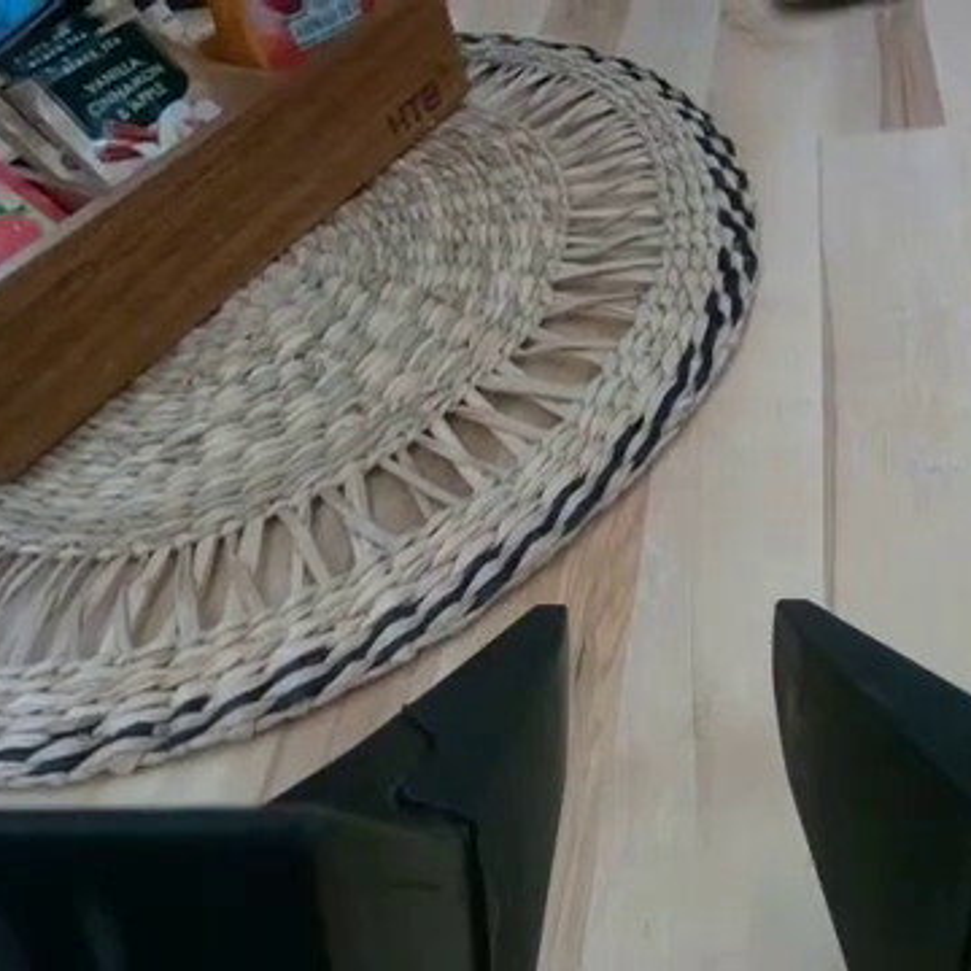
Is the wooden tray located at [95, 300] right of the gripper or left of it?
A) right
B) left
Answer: B) left
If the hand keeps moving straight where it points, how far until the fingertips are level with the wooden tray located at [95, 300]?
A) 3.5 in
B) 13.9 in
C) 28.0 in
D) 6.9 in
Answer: D) 6.9 in
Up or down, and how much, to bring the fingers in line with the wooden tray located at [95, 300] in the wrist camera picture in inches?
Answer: 0.8 in up
